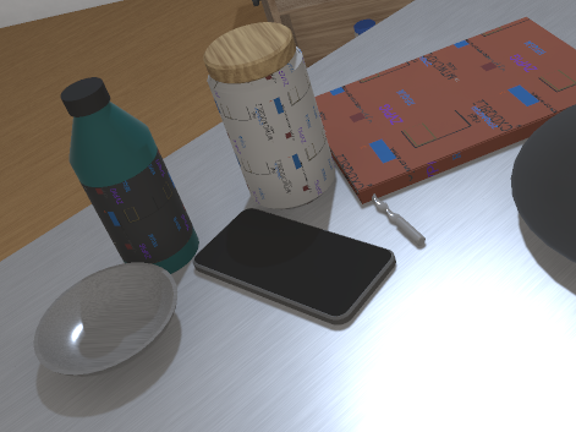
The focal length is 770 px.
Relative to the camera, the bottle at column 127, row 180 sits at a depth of 0.55 m.
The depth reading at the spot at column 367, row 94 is 0.70 m.
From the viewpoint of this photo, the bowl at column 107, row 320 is 0.57 m away.
